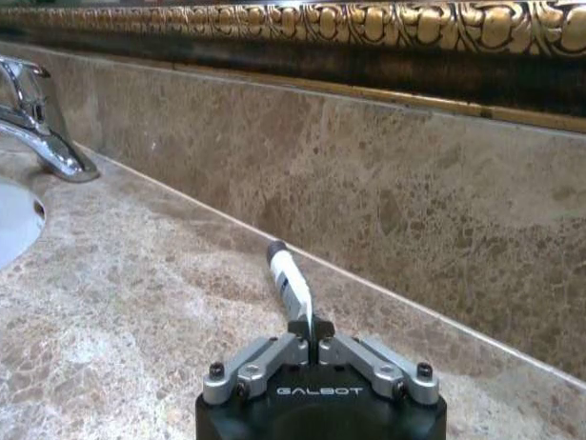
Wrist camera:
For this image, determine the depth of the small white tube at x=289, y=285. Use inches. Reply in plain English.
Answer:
9.9 inches.
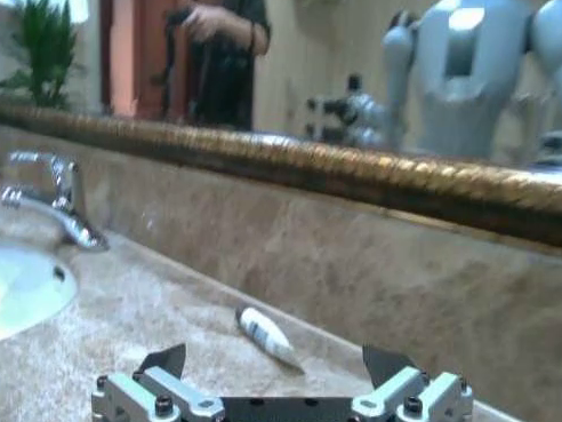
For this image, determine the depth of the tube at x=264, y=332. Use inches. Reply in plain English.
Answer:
16.7 inches.
